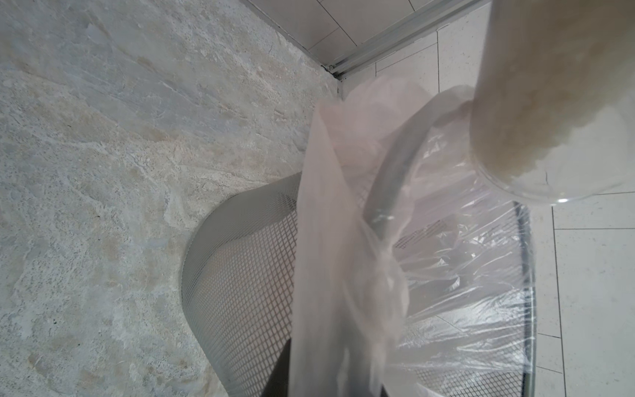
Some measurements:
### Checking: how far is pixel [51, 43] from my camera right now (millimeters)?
235 mm

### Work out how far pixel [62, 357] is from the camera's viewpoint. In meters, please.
0.215 m

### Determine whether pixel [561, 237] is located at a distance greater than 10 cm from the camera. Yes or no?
yes

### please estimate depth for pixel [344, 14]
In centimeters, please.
48.2 cm

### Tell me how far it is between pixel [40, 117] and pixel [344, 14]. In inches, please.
18.4 in

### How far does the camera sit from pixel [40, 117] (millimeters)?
224 mm

